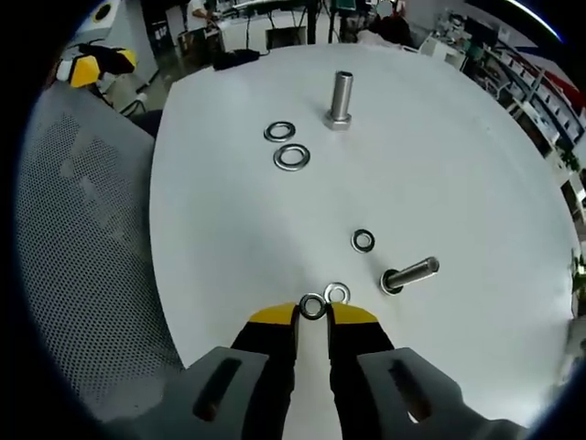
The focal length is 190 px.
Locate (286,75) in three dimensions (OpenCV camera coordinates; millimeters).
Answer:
(-37, -261, 283)

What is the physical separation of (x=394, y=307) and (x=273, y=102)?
28.4 cm

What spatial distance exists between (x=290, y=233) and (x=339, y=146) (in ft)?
0.36

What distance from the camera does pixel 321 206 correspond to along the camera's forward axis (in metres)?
0.17

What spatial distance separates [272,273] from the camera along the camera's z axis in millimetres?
141

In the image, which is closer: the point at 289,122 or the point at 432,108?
the point at 289,122

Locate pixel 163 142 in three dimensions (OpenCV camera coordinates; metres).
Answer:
(-0.211, -0.112, 0.212)

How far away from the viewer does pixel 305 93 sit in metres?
0.25

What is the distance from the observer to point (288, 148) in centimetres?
19.3

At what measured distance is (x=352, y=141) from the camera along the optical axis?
20.2cm

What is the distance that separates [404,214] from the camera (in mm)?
163

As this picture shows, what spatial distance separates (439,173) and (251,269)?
22.8 cm

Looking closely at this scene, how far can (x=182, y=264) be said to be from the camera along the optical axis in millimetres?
141

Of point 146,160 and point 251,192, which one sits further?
point 146,160

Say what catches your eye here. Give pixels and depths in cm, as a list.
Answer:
- stud (341, 98): 17.5 cm
- table (230, 239): 15.2 cm

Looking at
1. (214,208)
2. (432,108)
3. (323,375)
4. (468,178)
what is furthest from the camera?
(432,108)

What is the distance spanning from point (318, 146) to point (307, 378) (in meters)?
0.21

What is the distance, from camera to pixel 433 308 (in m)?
0.13
